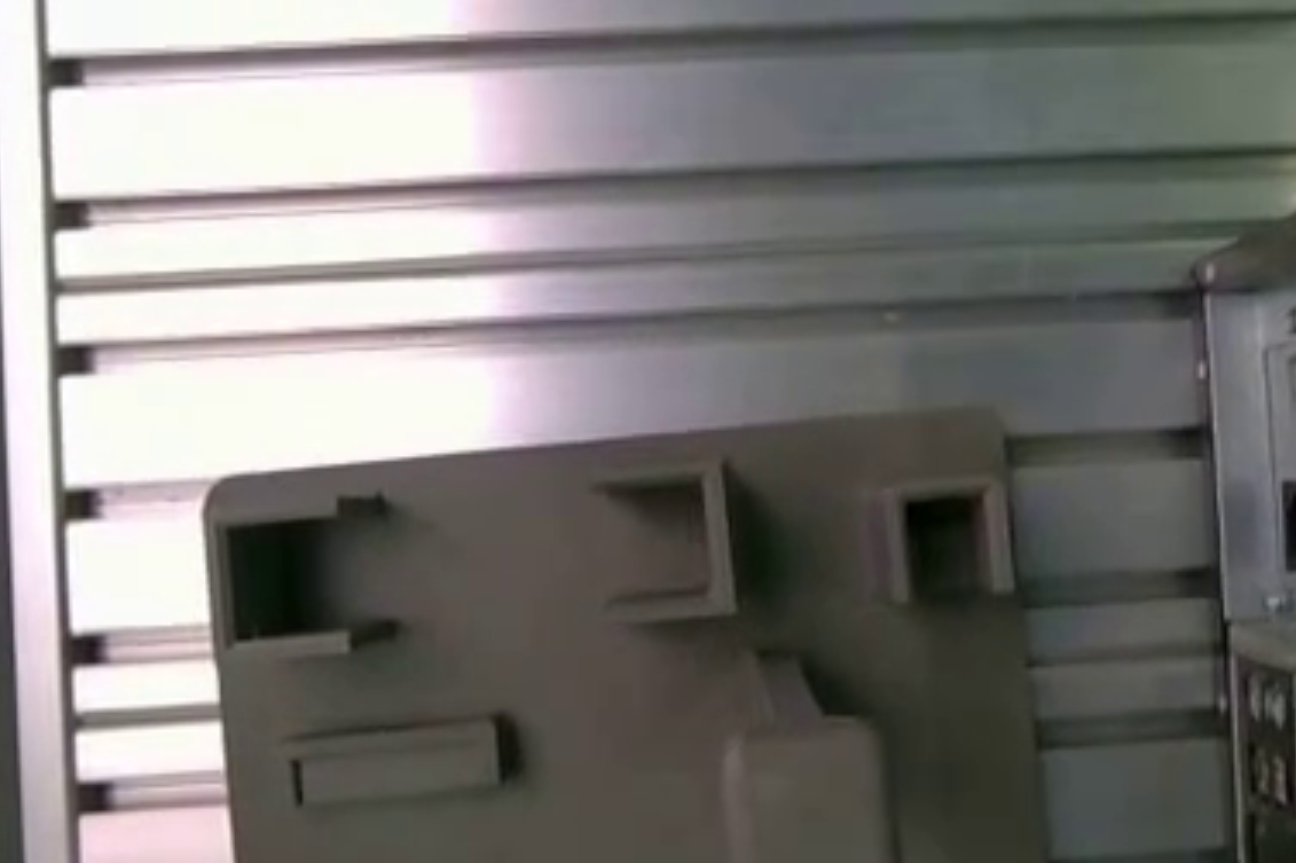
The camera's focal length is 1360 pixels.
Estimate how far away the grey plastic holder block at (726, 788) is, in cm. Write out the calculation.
Actual size ≈ 21.6 cm
Endpoints: (236, 836), (1037, 758)
Size in pixels = √((1037 − 236)² + (836 − 758)²) = 805 px
Depth = focal length × actual size ÷ size in pixels = 1360 × 21.6 ÷ 805 = 36.5 cm
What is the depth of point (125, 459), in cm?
37.0
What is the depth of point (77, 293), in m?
0.37
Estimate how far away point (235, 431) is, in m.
0.37
